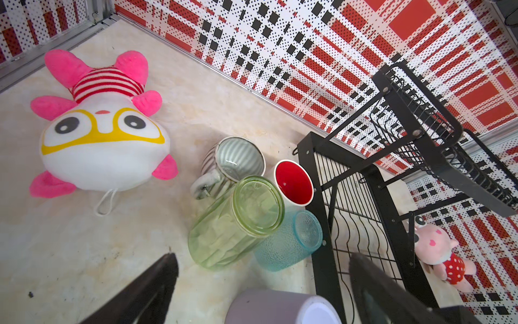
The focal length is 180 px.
The side of the gripper that the black dish rack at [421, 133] is on is the right.
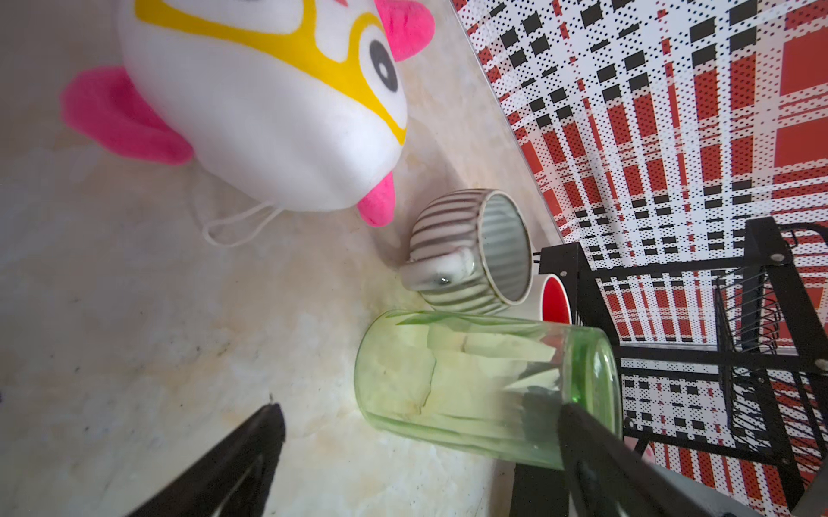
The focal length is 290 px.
The side of the gripper that the grey ribbed mug is on is the right.
